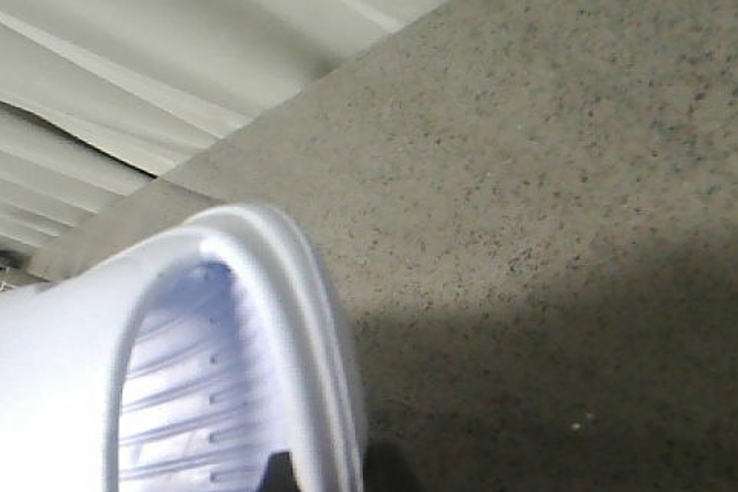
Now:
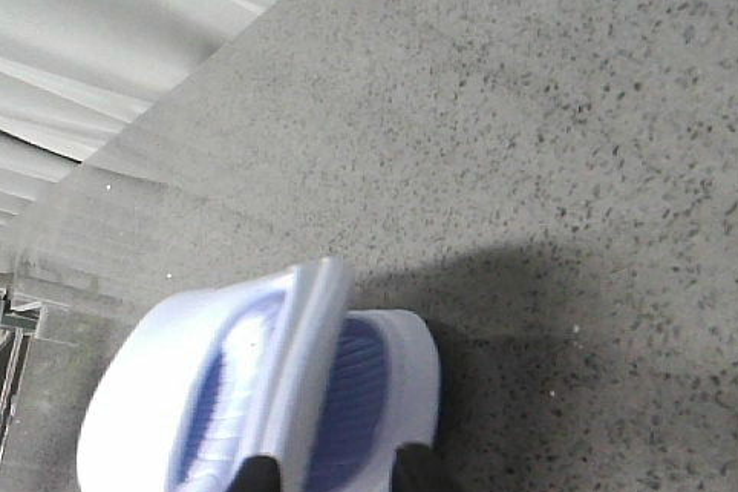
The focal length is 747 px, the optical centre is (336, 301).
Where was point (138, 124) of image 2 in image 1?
[231, 141]
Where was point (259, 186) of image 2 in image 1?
[402, 204]
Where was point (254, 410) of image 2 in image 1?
moved
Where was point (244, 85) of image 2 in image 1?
[376, 101]
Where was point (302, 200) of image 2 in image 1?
[466, 220]
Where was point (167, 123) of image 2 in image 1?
[271, 139]
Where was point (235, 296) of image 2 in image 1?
moved
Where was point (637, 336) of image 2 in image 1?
out of view
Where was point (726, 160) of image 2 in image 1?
out of view
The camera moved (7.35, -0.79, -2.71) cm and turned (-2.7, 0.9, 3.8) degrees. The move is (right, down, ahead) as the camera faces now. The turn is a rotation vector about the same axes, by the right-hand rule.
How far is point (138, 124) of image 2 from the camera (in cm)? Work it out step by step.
Match in image 1: (231, 141)
Lens distortion: small
With the camera's turn undone = (231, 141) rotated by (2.7, -0.9, -3.8) degrees = (206, 111)
Parallax in x = 206 − 138 = 68 px
Pixels from centre = 206 − 336 = -130 px
Depth = (focal length × move right − pixels from centre × move ahead) / parallax = (747 × 7.35 − (-130) × (-2.71)) / 68 = (5490.45 − 352.3) / 68 = 5138.15 / 68 = 75.6 cm
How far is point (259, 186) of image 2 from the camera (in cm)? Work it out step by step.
Match in image 1: (402, 204)
Lens distortion: small
With the camera's turn undone = (402, 204) rotated by (2.7, -0.9, -3.8) degrees = (383, 164)
Parallax in x = 383 − 259 = 124 px
Pixels from centre = 383 − 336 = 47 px
Depth = (focal length × move right − pixels from centre × move ahead) / parallax = (747 × 7.35 − 47 × (-2.71)) / 124 = (5490.45 − (-127.37)) / 124 = 5617.82 / 124 = 45.3 cm
